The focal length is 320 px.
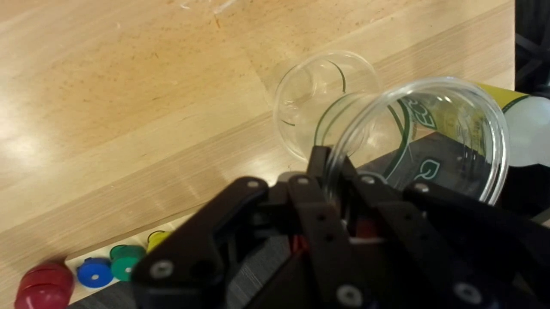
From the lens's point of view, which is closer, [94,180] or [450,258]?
[450,258]

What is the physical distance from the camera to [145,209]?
0.359m

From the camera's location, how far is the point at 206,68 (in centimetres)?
32.0

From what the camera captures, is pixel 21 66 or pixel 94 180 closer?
pixel 21 66

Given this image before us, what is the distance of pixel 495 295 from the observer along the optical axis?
0.074 metres

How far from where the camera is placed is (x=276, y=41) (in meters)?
0.325

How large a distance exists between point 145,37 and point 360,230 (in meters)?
0.275

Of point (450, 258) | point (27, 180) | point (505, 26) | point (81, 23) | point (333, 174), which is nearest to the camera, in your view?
point (450, 258)

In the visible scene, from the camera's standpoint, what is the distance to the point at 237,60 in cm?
32.4

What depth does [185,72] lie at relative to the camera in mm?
317

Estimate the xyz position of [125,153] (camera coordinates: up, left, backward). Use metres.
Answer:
(0.002, 0.158, -0.333)

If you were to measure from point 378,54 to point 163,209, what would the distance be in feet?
0.989

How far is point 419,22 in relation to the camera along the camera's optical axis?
1.150 ft

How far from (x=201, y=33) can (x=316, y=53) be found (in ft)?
0.396

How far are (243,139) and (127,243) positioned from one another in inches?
6.86

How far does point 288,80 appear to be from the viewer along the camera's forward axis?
0.341 m

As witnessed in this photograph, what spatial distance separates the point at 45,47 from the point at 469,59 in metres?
0.451

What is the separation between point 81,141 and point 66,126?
1.9cm

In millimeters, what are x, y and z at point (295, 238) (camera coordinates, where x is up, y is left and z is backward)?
(-32, -8, -122)

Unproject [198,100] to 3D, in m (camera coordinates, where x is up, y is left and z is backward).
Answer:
(0.058, 0.081, -0.330)

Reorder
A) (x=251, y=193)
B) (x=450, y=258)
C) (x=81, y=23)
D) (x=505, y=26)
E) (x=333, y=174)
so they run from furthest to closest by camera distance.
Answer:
(x=505, y=26), (x=81, y=23), (x=333, y=174), (x=251, y=193), (x=450, y=258)

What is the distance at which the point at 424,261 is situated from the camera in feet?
0.248

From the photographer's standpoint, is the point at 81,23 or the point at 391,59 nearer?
the point at 81,23
